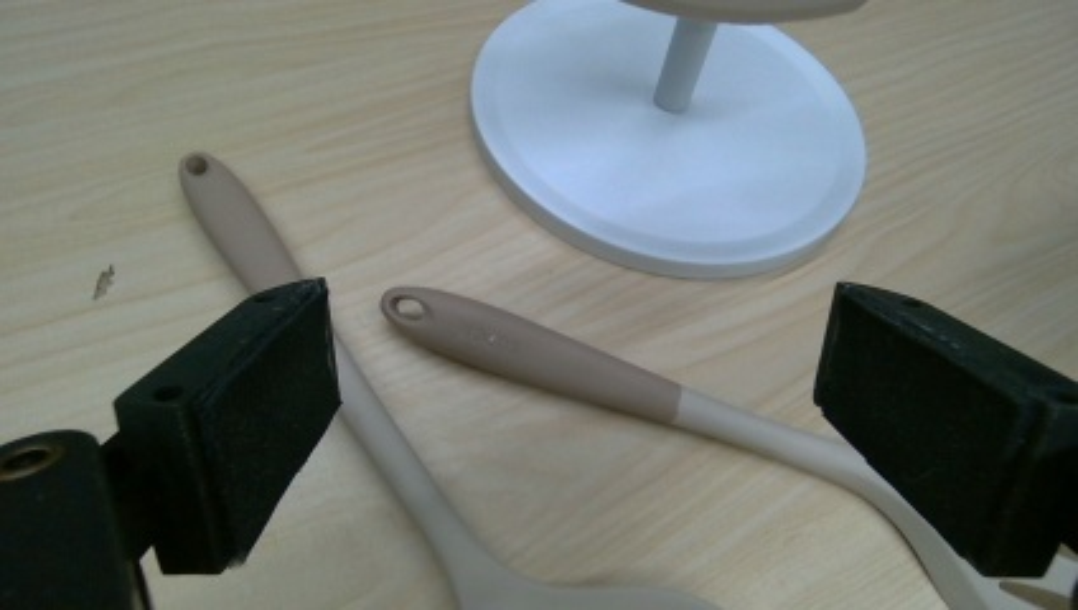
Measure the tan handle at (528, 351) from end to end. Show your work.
Physical size: about 11.6 cm
Edges: (383, 303), (677, 401)
Apparent size = sqrt((677 - 383)^2 + (401 - 303)^2) = 310 px
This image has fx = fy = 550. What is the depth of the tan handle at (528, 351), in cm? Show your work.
Depth = focal length * physical size / apparent size = 550 * 11.6 / 310 = 20.6 cm
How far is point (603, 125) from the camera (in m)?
0.277
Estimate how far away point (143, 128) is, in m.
0.258
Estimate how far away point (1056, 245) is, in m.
0.287
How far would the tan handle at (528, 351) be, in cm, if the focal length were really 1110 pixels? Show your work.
Depth = focal length * physical size / apparent size = 1110 * 11.6 / 310 = 41.5 cm
